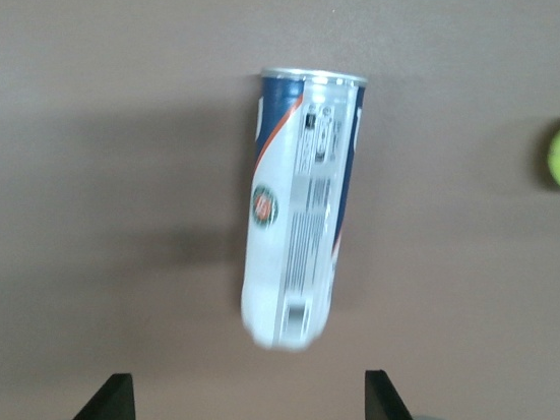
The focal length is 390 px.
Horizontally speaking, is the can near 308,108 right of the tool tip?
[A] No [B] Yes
B
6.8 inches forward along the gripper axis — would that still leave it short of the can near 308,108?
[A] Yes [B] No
B
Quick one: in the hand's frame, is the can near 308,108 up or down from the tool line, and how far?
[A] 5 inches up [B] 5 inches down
A
